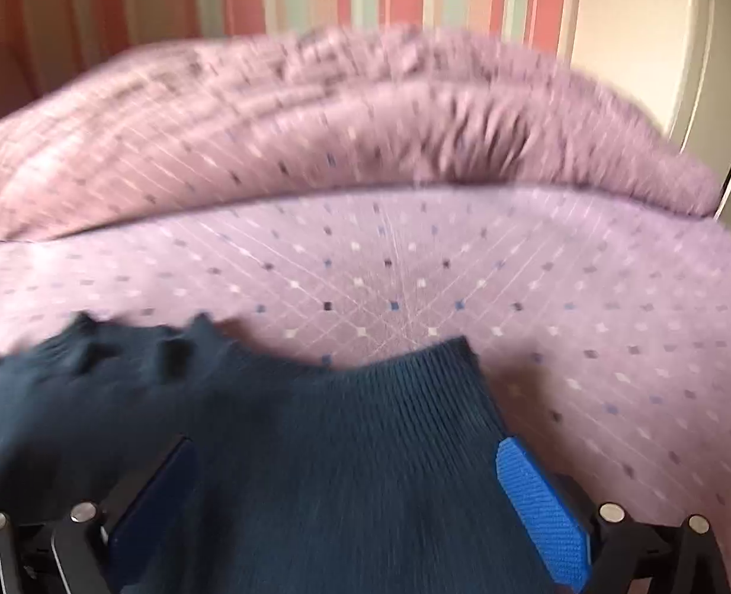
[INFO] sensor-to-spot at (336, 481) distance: 0.150 m
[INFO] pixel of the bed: (464, 270)
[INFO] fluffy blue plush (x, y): no fluffy blue plush in this image
